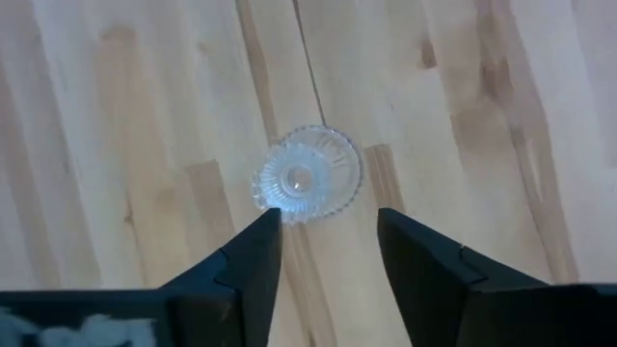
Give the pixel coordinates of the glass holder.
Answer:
(308,173)

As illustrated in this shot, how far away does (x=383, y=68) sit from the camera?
0.731 feet

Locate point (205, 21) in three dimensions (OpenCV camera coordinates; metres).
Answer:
(-0.079, -0.117, 0.244)

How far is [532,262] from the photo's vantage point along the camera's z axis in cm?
21.2

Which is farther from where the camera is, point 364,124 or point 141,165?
point 141,165

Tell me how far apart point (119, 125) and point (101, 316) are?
0.271m

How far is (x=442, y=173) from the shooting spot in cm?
22.0

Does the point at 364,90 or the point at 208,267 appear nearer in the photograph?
the point at 208,267

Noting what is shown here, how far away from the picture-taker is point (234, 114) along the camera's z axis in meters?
0.244

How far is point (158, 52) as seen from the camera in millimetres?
252

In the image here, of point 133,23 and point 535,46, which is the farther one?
point 133,23

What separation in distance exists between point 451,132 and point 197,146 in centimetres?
19.1

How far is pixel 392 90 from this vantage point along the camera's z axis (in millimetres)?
222

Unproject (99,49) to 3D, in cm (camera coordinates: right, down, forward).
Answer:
(-17.4, -10.3, 26.1)

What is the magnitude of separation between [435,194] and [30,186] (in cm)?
34.6

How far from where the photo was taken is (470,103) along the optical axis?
0.702ft

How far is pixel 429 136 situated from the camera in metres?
0.220

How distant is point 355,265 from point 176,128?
0.579 ft
